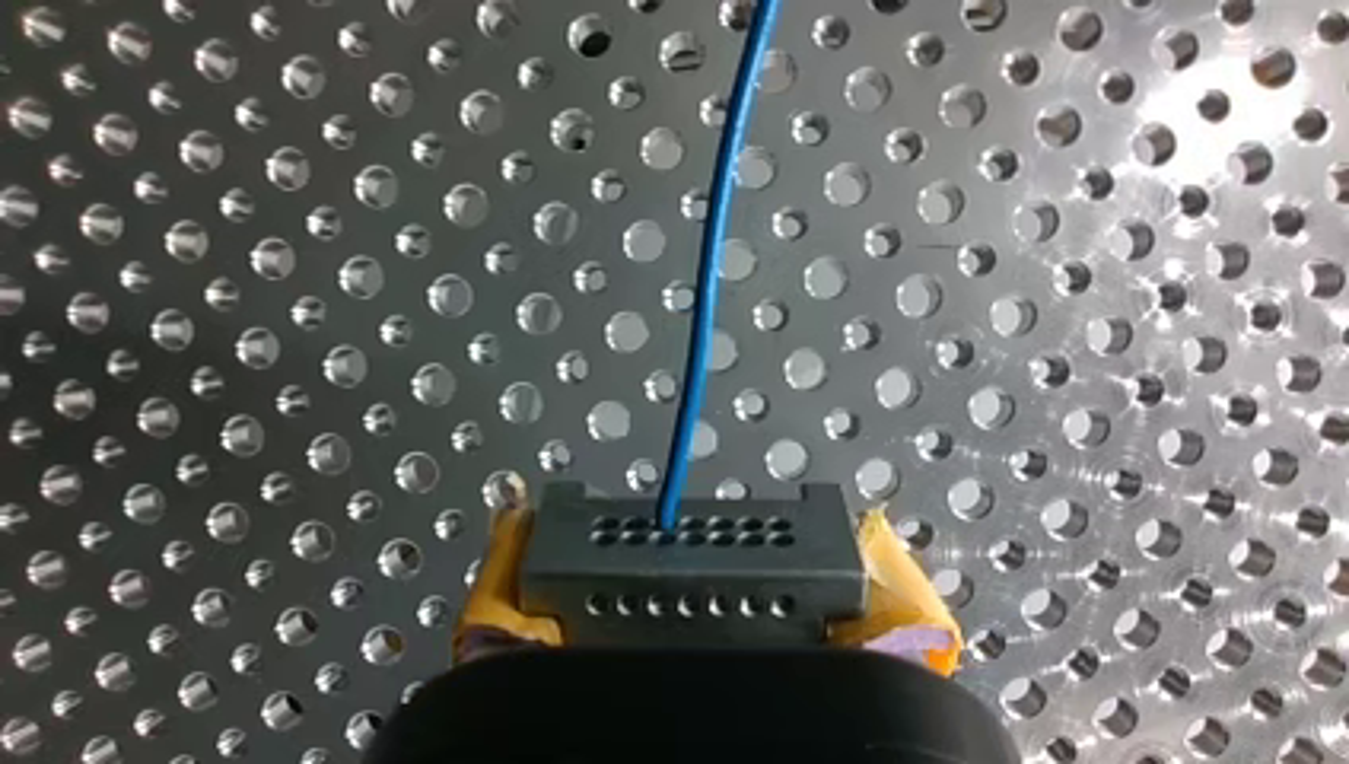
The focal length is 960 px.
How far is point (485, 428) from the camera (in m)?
0.21
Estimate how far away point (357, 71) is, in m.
0.21
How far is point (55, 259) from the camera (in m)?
0.22
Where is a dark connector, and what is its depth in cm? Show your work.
Position in the image: (691, 580)
Edges: (523, 562), (863, 566)
Size in pixels = √((863 − 523)² + (566 − 562)²) = 340 px
Real size ≈ 4.1 cm
Depth = focal length × real size ÷ size in pixels = 960 × 4.1 ÷ 340 = 11.6 cm
